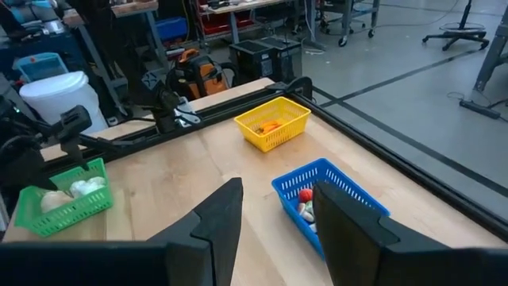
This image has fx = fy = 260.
how far do I still have to push forward to be even with the blue basket located at (320, 170)
Report lengths in millimetres. Tell me briefly.

329 millimetres.

Left or right of the claw is the blue basket located at (320, 170)? Tell me briefly.

right

